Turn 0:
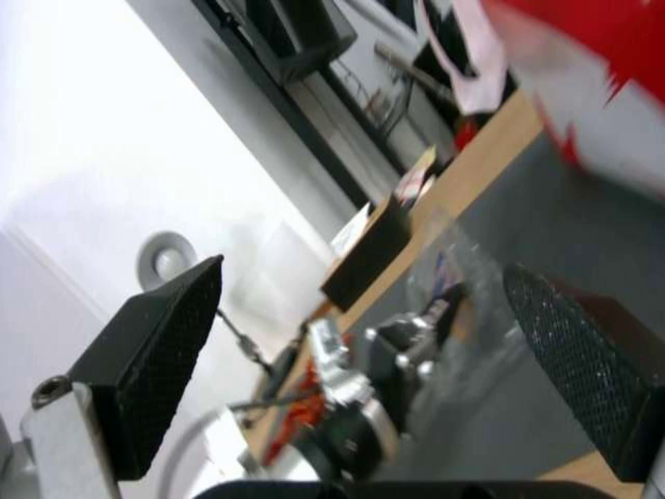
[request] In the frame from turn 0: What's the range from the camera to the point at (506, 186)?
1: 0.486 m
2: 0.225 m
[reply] 1
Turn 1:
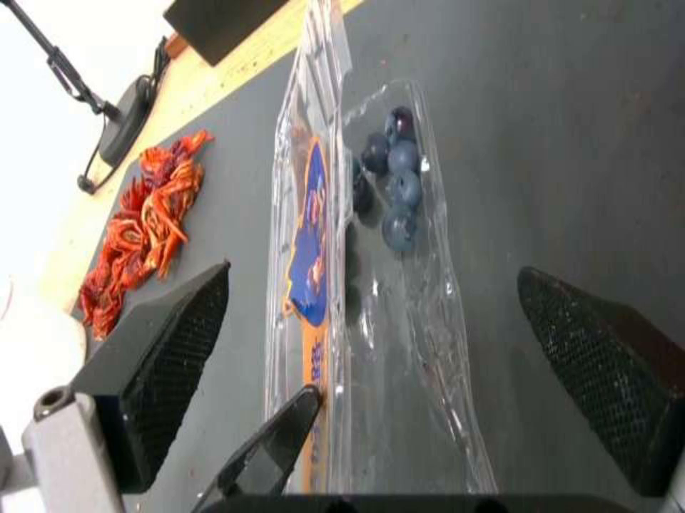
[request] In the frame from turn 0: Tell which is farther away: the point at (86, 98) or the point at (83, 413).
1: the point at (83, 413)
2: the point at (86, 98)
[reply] 2
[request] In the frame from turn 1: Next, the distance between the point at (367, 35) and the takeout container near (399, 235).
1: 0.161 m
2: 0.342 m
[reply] 1
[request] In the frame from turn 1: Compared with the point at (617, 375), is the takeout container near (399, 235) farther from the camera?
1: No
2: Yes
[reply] 2
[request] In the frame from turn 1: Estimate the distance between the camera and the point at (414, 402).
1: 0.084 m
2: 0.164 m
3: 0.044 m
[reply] 2
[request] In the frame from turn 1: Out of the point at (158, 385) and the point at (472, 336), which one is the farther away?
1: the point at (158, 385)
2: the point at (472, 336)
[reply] 2
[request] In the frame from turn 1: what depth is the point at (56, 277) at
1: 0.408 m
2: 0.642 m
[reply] 2
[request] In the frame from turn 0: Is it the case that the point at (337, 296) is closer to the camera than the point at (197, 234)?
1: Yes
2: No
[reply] 1
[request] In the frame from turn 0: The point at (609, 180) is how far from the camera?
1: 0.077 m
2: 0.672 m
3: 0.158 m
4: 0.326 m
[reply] 4
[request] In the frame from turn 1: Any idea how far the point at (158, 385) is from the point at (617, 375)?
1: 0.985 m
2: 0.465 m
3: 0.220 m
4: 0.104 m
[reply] 4
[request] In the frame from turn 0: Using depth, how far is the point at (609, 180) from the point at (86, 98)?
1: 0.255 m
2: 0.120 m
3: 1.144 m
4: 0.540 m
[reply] 3
